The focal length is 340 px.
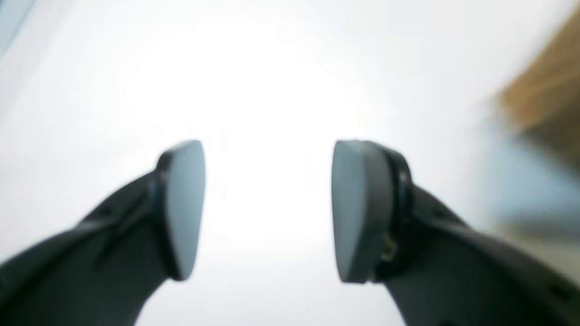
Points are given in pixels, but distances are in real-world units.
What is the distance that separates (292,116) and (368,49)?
0.067m

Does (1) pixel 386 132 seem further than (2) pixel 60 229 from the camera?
No

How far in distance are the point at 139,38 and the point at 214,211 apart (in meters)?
0.199

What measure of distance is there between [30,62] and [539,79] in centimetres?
54.1

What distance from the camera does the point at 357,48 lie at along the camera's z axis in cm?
23.5

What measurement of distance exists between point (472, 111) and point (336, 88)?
8.4cm

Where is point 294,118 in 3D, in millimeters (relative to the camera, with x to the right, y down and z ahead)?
(3, -32, 248)

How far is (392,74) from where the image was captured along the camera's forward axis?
8.77 inches

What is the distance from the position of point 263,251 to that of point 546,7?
223mm

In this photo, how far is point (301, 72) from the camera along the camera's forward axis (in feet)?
0.820

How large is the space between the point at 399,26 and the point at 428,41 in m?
0.022

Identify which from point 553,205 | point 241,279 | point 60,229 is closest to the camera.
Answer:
point 553,205

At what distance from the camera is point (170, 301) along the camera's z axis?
277 mm

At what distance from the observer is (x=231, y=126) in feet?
0.892

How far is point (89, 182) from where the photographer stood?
345mm

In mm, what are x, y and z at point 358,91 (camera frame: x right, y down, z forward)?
(45, -47, 231)

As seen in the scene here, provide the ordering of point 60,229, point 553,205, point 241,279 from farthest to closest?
1. point 60,229
2. point 241,279
3. point 553,205

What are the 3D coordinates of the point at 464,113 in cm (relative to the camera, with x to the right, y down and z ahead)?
(10.1, -2.9, 20.2)

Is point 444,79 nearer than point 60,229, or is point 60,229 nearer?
point 444,79

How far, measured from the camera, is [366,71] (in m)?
0.230

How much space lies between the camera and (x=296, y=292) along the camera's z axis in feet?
0.756

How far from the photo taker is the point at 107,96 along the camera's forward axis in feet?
1.145

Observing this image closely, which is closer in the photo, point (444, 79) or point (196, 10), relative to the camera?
point (444, 79)
